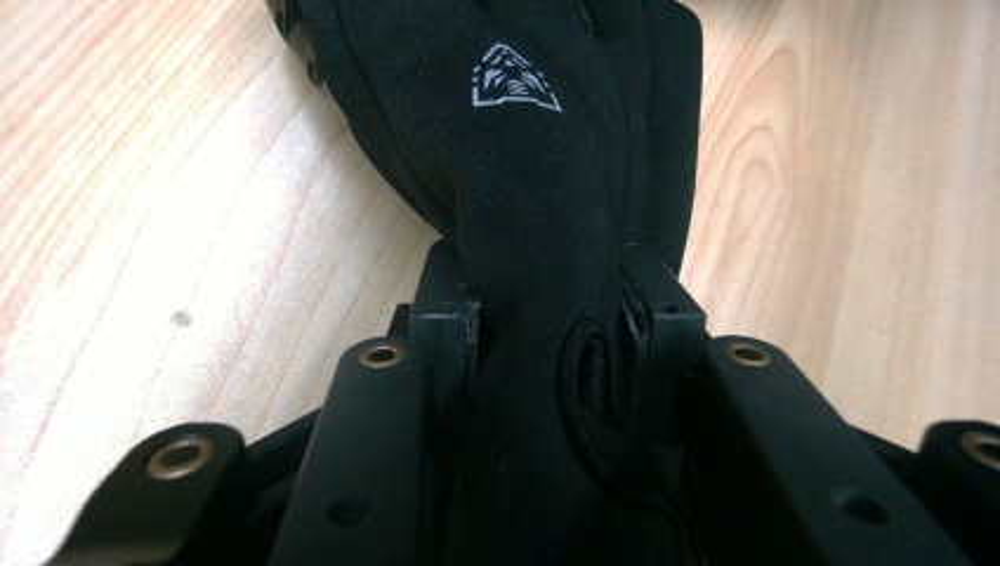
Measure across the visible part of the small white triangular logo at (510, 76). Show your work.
Actual size ≈ 1.3 cm
Edge pixels: (475, 73), (545, 79)
Size in pixels = √((545 - 475)² + (79 - 73)²) = 70 px
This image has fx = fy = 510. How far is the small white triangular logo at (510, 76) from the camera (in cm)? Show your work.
Depth = focal length × actual size / size in pixels = 510 × 1.3 / 70 = 9.5 cm
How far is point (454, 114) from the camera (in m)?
0.093
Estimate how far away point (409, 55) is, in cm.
9.5
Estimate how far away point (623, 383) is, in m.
0.086
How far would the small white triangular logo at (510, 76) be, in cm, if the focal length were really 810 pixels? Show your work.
Depth = focal length × actual size / size in pixels = 810 × 1.3 / 70 = 15.0 cm
